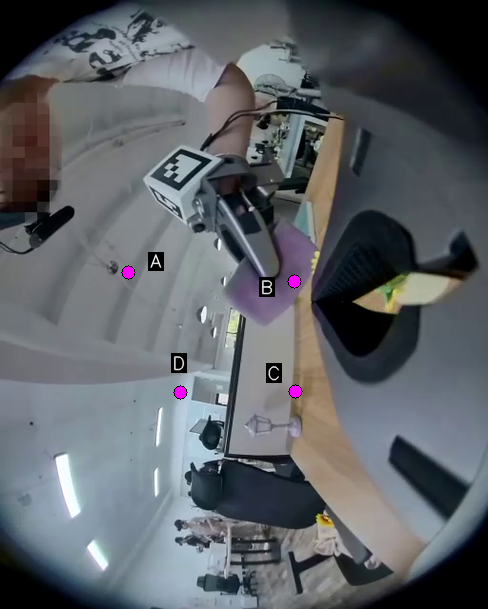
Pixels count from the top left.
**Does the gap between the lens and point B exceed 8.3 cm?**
yes

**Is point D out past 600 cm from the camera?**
no

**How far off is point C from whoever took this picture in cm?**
50.1 cm

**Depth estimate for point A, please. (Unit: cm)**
272.0 cm

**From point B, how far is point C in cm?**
53.3 cm

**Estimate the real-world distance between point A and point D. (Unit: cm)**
401.0 cm

